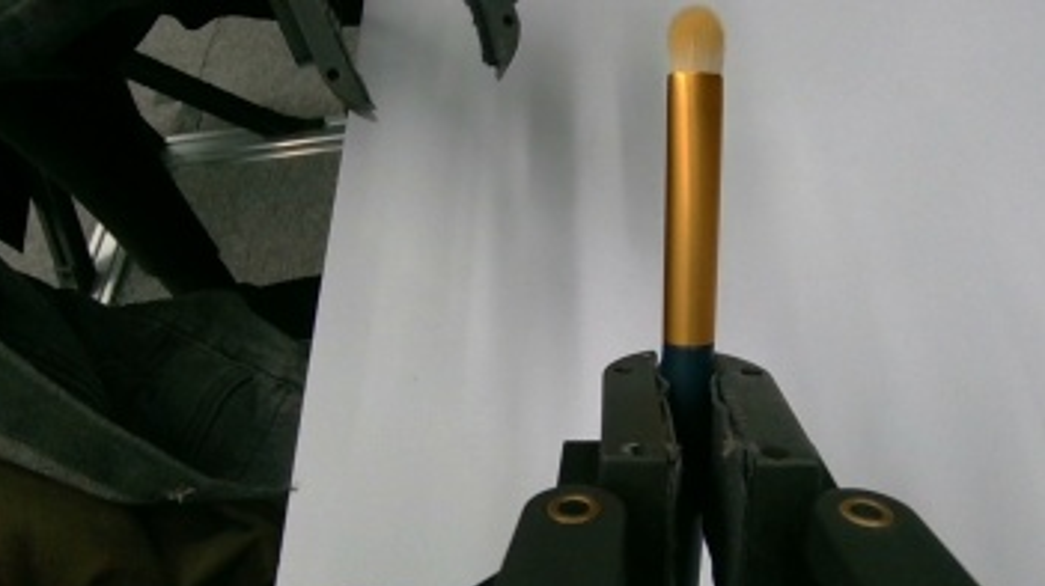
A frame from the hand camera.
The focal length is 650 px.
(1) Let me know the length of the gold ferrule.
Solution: 36 mm
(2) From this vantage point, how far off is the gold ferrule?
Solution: 88 mm
